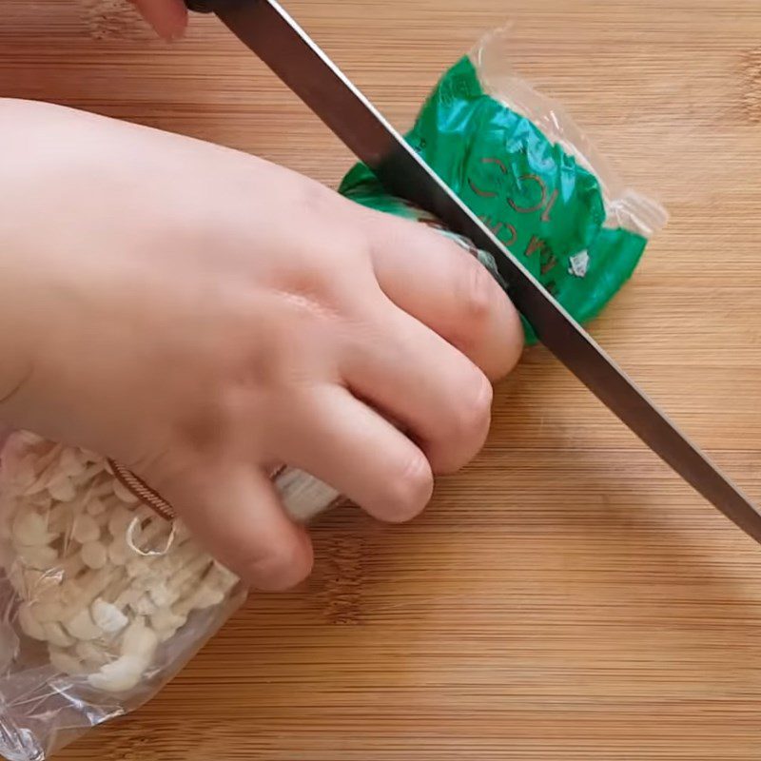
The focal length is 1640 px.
Roughly how far is point [226, 165] from the green plastic wrapper seen at [525, 181] in the actual scene in centimeters?
Answer: About 7.5 centimetres apart.
Quick one: how much further out is point [751, 127] than point [269, 462] in centimeters?
Answer: by 6.4 centimetres
Next, the distance between point [751, 127] and point [692, 609]. Answer in centimeters.
Answer: Just about 11.8 centimetres.
Depth to the green plastic wrapper, please. Answer in centimeters.
Answer: 37.4 centimetres or so.
Checking: how far is point [226, 165] from my camera right now in centimeters?
Answer: The camera is 33.5 centimetres from point [226, 165].
I want to know how far point [692, 609] is from the camera. Answer in centimeters.
Answer: 37.7 centimetres from the camera.
